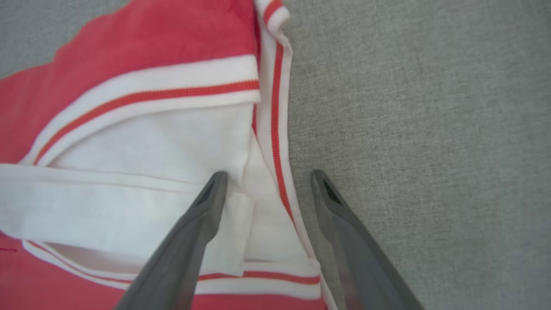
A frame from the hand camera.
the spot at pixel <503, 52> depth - 84 millimetres
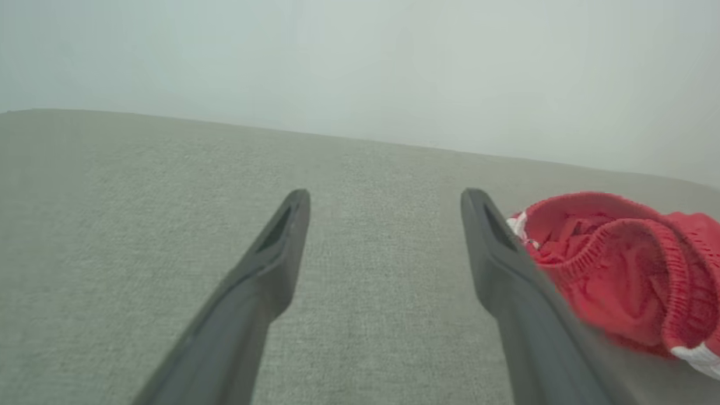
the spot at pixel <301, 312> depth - 224 millimetres
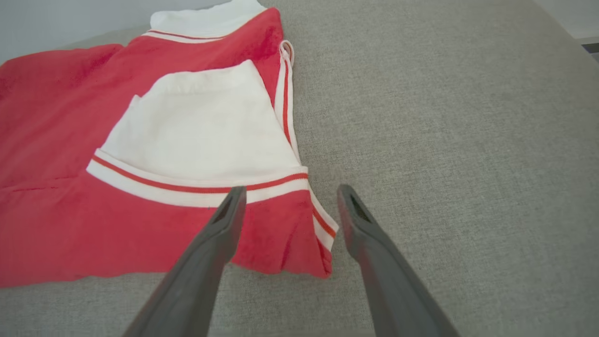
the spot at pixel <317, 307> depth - 129 millimetres
